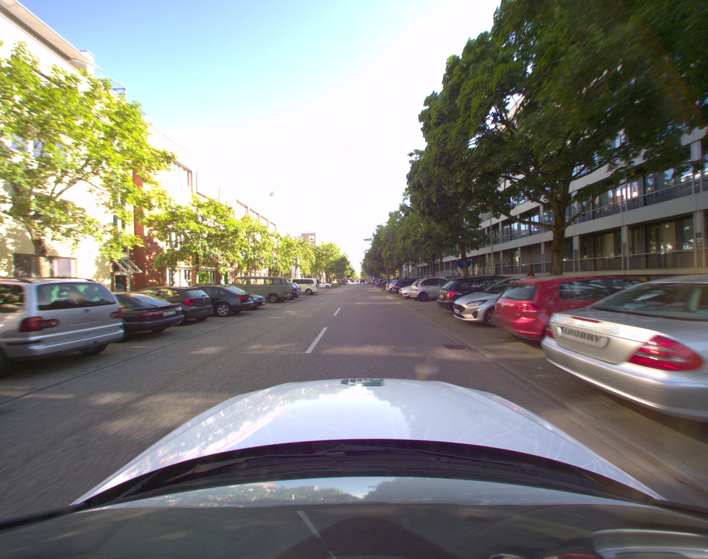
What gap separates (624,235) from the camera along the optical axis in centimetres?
1752

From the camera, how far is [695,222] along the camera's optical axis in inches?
542

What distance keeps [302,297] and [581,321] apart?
889 inches

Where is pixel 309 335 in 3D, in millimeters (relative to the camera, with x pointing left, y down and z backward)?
(1384, 1590, -7383)

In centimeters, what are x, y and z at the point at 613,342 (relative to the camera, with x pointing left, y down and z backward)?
(-255, 64, -265)

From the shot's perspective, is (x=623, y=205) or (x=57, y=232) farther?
(x=623, y=205)

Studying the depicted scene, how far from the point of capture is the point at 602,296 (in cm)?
364

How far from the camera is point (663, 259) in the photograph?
16318mm

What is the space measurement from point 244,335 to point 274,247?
33135 millimetres

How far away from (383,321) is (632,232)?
20702mm

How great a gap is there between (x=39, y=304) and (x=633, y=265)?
27.8 meters

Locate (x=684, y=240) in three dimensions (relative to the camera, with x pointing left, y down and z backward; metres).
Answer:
(-18.77, -2.13, -15.27)

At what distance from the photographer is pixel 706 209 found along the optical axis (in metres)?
14.1

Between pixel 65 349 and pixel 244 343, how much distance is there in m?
3.14

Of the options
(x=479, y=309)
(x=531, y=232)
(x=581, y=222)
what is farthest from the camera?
(x=531, y=232)

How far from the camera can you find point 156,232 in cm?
2091

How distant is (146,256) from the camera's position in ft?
71.4

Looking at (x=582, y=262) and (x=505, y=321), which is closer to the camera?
(x=505, y=321)

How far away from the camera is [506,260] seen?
3395 cm

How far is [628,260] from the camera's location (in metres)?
17.2

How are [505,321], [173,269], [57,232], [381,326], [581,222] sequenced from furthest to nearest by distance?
1. [173,269]
2. [581,222]
3. [57,232]
4. [381,326]
5. [505,321]

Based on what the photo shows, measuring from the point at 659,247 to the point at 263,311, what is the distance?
2446cm
